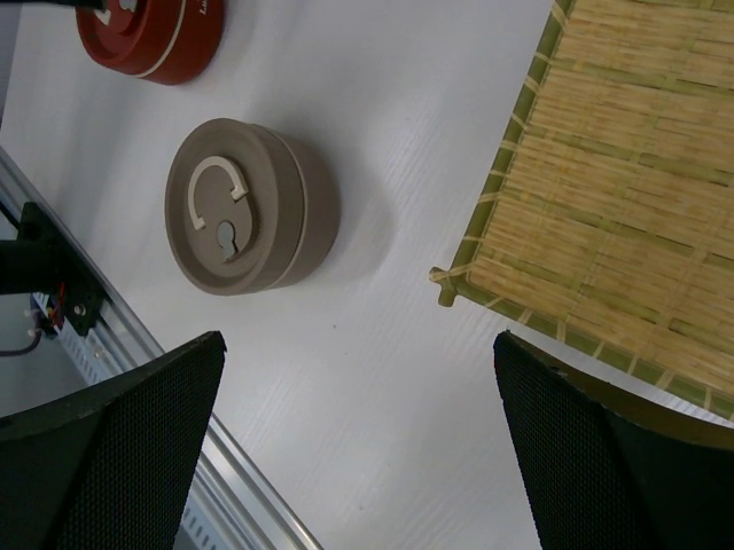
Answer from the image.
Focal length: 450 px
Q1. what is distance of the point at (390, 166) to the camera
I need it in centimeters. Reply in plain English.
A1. Relative to the camera, the point at (390, 166) sits at a depth of 29 centimeters.

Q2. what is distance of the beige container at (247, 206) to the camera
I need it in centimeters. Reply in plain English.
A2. Relative to the camera, the beige container at (247, 206) sits at a depth of 28 centimeters.

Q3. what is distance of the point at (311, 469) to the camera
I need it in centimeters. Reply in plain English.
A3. Relative to the camera, the point at (311, 469) sits at a depth of 35 centimeters.

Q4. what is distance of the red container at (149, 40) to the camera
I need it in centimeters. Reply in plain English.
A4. Relative to the camera, the red container at (149, 40) sits at a depth of 33 centimeters.

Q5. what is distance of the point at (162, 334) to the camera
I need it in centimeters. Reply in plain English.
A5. Relative to the camera, the point at (162, 334) sits at a depth of 44 centimeters.

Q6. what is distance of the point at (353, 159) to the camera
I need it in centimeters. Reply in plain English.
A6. Relative to the camera, the point at (353, 159) sits at a depth of 31 centimeters.

